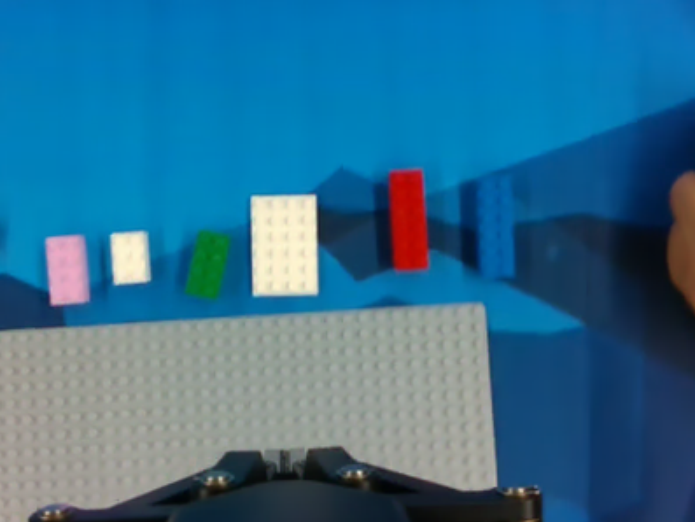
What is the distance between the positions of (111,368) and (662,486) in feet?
0.90

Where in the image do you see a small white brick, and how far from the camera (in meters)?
(130,256), 0.378 meters

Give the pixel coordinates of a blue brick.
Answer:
(496, 225)

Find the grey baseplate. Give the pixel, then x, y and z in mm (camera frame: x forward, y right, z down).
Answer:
[112, 398], at (386, -116, 68)

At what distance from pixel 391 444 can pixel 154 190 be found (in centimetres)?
17.2

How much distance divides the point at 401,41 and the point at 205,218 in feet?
0.43

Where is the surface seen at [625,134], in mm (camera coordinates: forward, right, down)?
(397, 135, -62)

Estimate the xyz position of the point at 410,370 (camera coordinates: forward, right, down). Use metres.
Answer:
(0.392, 0.031, 0.054)

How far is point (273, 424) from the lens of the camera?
390 millimetres

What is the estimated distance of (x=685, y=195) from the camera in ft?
1.21

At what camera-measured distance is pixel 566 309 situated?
0.40 m

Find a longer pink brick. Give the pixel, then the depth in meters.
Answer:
[69,270], 0.377 meters

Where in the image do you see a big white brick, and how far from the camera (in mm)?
[284,244], 387 mm

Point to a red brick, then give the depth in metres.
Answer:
[407,218], 0.383 metres

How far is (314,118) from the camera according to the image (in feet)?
1.29

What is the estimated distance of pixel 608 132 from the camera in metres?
0.40

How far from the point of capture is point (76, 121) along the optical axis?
15.25 inches

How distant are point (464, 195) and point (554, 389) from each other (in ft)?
0.34

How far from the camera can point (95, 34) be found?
0.39 metres

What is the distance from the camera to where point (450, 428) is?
391 millimetres
